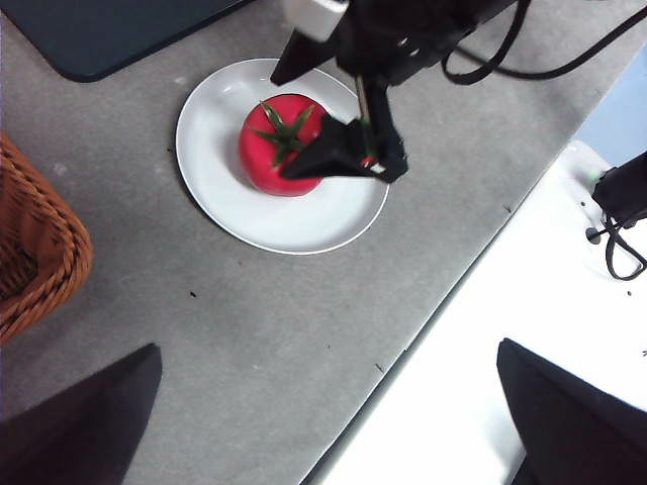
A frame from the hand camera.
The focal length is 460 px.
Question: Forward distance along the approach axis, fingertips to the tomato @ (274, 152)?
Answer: 24.6 centimetres

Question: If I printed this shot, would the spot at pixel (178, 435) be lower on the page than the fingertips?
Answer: yes

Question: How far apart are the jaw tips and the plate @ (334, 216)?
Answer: 28.7 centimetres

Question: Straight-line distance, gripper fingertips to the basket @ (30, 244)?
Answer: 26.9 centimetres

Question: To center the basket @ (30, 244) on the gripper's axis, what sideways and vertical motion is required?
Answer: left by 19.8 centimetres, down by 3.6 centimetres

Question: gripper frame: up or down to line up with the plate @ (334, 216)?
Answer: down

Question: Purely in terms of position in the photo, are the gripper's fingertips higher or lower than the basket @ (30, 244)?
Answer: lower

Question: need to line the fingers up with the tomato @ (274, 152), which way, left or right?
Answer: left

